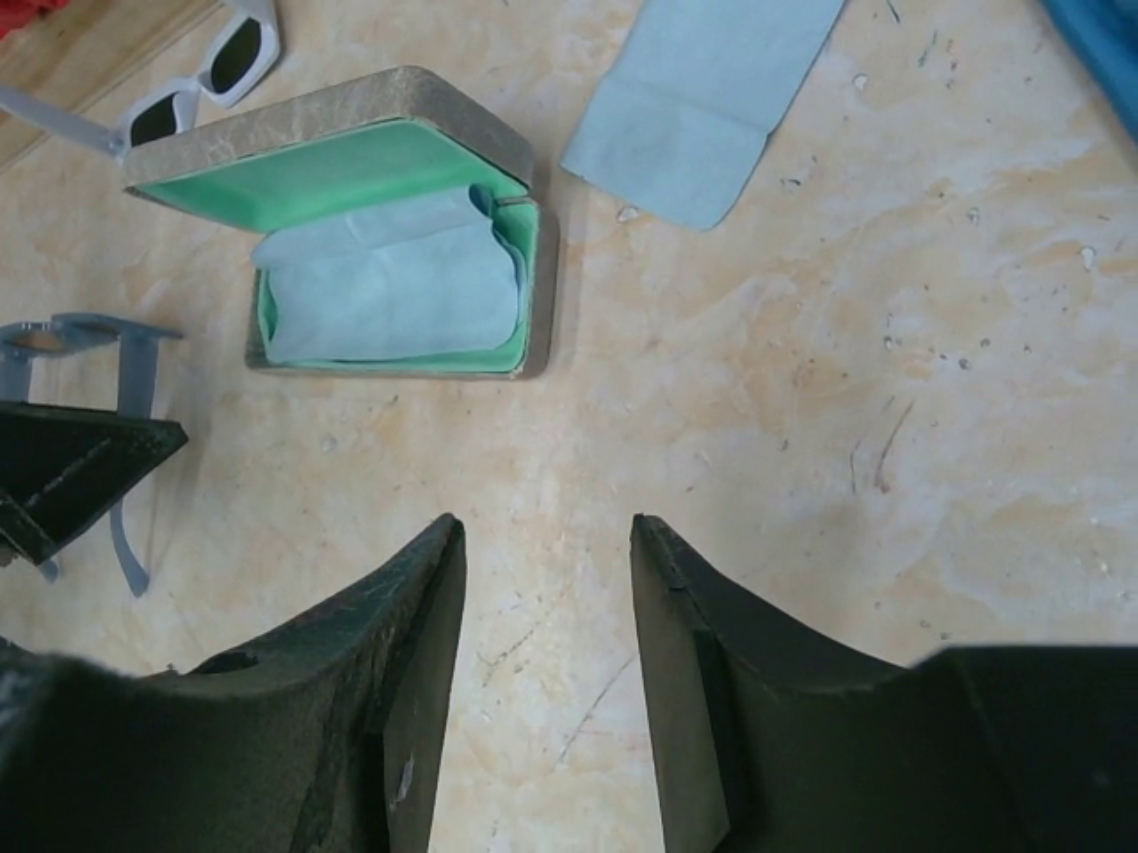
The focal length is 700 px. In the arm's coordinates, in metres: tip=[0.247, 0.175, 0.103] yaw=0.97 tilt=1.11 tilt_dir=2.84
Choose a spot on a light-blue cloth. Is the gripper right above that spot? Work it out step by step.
Light-blue cloth: at (705, 79)
Where the gripper would land: (699, 531)
Offset right in the image ≈ 0.009 m
Offset up in the image ≈ 0.154 m
Image right, in the arm's axes = (cos(yaw), sin(yaw)) = (cos(0.97), sin(0.97)) = (0.565, 0.825)
Image up, in the arm's axes = (-sin(yaw), cos(yaw)) = (-0.825, 0.565)
Move = offset right × image right + offset up × image up = 0.009 × (0.565, 0.825) + 0.154 × (-0.825, 0.565) = (-0.122, 0.094) m
New position = tip + move = (0.247, 0.175) + (-0.122, 0.094) = (0.125, 0.269) m
Length of the move = √((-0.122)² + 0.094²) = 0.154 m
Lined up (within 0.02 m)? 0.154 ≥ 0.02, so no
